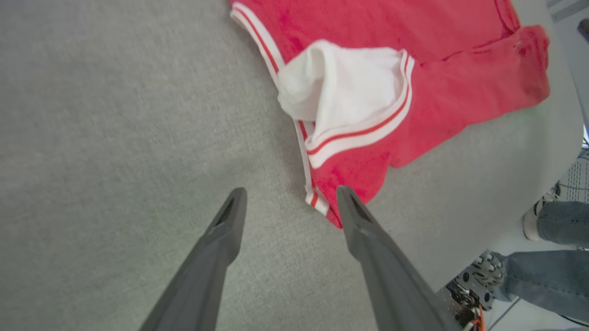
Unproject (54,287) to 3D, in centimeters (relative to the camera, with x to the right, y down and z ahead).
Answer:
(-14.0, 7.7, 12.7)

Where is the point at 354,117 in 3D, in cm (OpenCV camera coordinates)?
(3.9, -2.5, 14.3)

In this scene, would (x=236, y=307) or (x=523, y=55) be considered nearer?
(x=236, y=307)

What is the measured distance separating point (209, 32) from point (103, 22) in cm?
6.8

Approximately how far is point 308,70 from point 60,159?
6.23 inches

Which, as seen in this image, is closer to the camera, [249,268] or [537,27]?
[249,268]

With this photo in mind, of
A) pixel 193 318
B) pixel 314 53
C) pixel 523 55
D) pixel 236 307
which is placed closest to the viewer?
pixel 193 318

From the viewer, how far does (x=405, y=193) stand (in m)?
0.216

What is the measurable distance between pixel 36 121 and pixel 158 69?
78mm

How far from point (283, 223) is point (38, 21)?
8.38 inches

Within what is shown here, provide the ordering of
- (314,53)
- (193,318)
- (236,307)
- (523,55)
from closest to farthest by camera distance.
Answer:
1. (193,318)
2. (314,53)
3. (236,307)
4. (523,55)

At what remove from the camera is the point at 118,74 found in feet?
0.484

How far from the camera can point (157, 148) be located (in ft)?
0.491

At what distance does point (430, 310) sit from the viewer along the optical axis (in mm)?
53

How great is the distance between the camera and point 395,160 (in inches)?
8.07

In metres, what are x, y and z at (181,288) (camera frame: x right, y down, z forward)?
(-0.031, 0.037, 0.064)

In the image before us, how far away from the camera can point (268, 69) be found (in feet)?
0.568

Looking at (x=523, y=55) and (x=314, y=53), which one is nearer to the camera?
(x=314, y=53)

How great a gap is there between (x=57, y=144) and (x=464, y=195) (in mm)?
364

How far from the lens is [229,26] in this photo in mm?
174

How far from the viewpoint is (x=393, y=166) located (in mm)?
206

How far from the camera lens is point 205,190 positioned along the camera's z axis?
0.156 meters

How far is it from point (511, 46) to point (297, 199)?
36.2 cm
